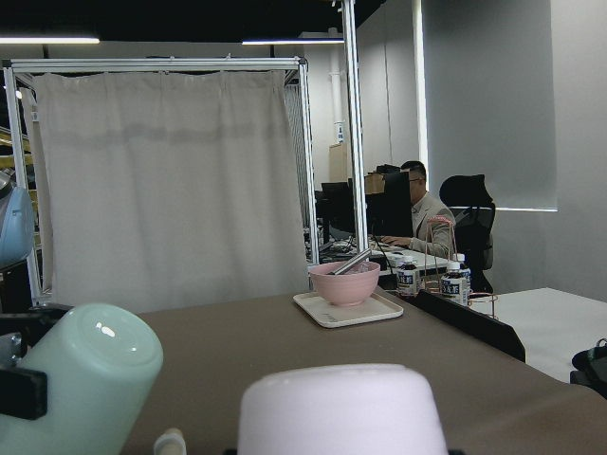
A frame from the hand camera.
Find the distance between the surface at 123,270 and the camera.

183 cm

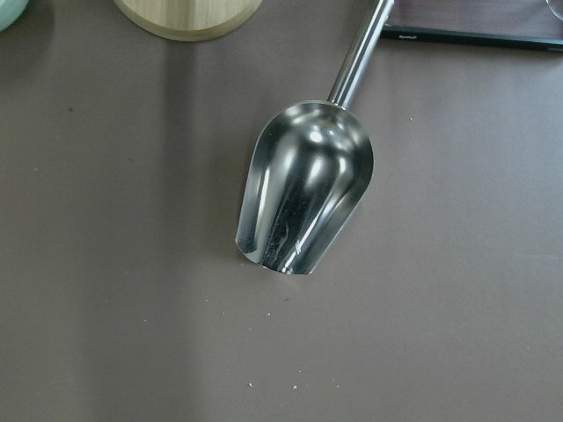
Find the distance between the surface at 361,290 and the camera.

37 cm

